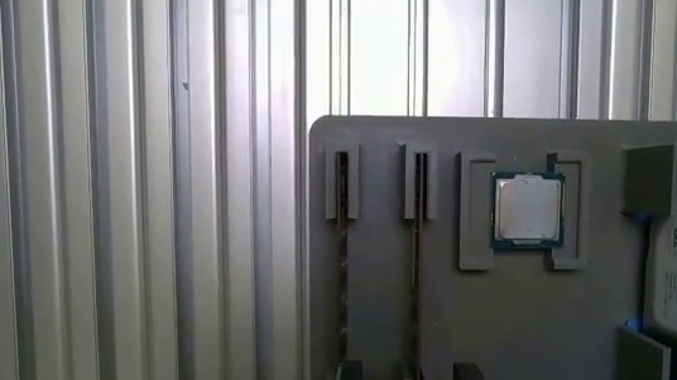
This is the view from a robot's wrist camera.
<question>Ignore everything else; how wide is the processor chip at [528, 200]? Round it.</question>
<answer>roughly 3 cm</answer>
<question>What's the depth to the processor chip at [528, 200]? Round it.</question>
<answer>roughly 24 cm</answer>
